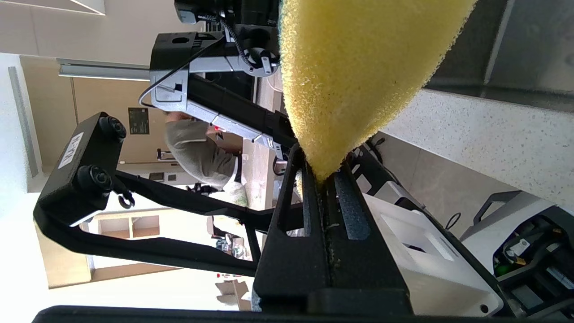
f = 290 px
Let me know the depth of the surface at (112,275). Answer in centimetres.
327.9 cm
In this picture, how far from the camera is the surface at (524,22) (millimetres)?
547 mm
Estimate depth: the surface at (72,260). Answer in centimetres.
303.5 cm
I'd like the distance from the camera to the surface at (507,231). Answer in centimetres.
95.4 cm
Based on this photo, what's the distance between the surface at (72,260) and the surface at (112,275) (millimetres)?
446 mm
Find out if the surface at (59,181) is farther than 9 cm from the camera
Yes
